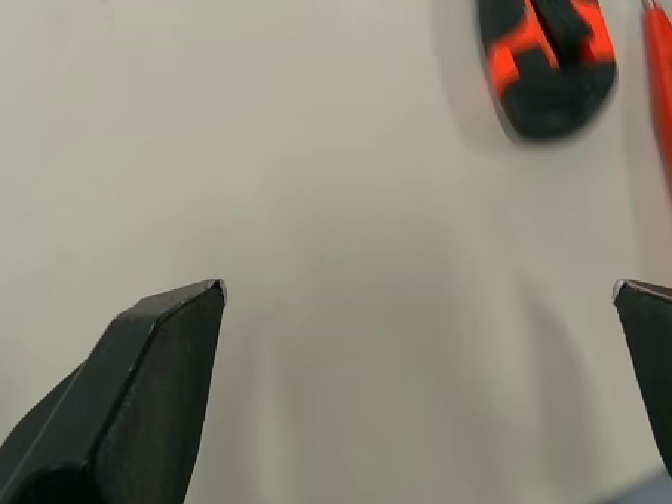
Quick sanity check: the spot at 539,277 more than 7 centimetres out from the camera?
Yes.
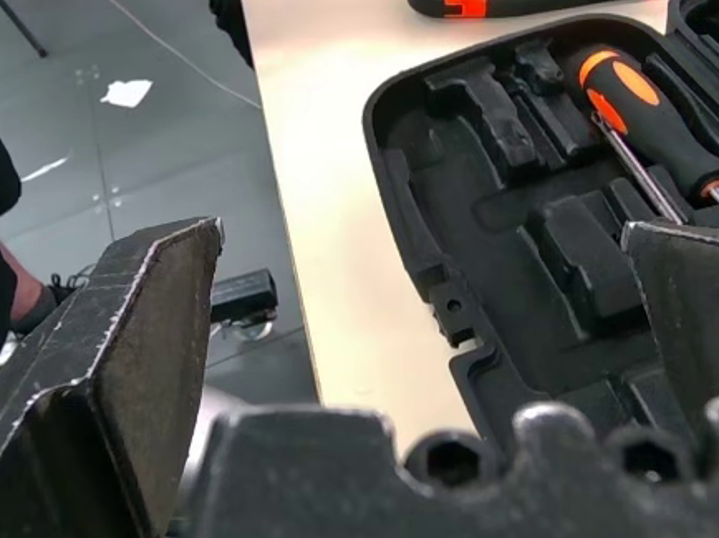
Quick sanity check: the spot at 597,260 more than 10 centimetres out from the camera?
Yes.
